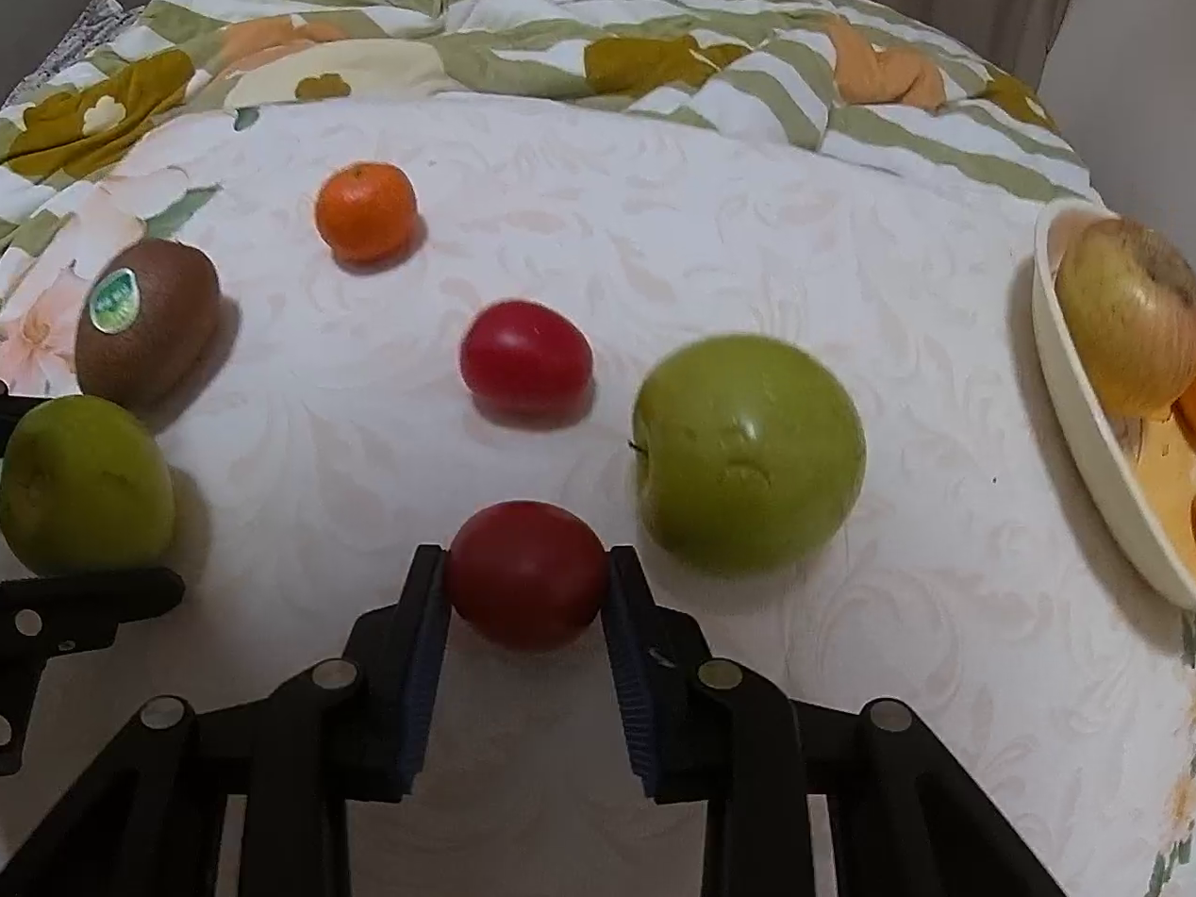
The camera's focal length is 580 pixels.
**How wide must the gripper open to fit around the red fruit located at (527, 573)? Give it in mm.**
32 mm

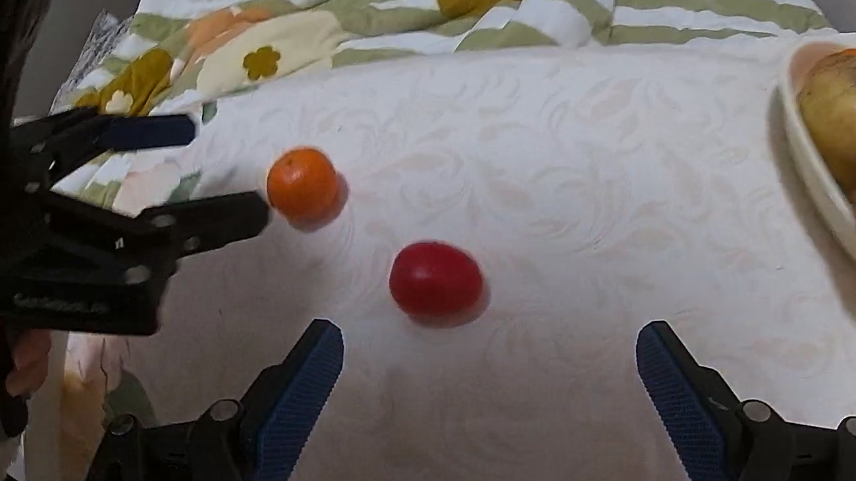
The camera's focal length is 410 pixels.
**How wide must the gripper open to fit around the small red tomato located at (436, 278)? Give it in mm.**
35 mm

